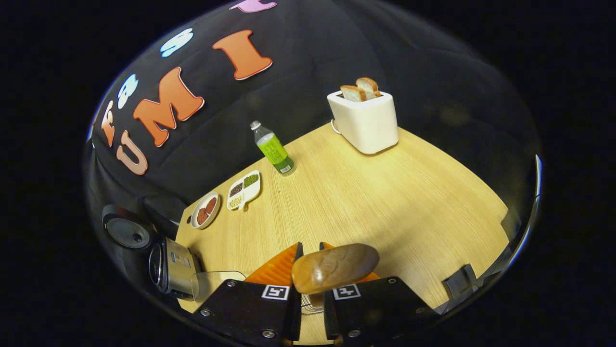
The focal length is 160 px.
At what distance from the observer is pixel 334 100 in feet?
1.20

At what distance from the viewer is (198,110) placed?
0.47m

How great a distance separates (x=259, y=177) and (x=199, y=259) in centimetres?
42.8

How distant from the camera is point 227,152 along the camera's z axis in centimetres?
64.0

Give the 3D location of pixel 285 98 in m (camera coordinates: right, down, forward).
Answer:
(-0.094, -0.369, 0.559)

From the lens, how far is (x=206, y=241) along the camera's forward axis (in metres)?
0.42

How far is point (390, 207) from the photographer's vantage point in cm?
26.1

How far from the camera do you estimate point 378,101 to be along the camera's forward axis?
270mm

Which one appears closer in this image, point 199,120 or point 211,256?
point 211,256

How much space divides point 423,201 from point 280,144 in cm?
39.3

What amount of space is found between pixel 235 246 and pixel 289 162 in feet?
1.07

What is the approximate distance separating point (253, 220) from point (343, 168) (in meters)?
0.30

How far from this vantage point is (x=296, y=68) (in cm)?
48.2

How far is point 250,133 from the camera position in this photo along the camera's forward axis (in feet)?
2.03

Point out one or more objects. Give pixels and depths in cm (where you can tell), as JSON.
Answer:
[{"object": "clear box", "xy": [216, 282]}, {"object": "bench", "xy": [385, 202], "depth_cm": 27.5}, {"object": "wire chopstick holder", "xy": [305, 301]}, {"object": "wooden spoon", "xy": [334, 267]}]

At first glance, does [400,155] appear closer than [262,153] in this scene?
Yes

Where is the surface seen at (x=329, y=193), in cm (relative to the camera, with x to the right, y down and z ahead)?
(5.0, 4.6, 35.8)

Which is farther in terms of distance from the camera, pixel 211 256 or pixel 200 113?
pixel 200 113
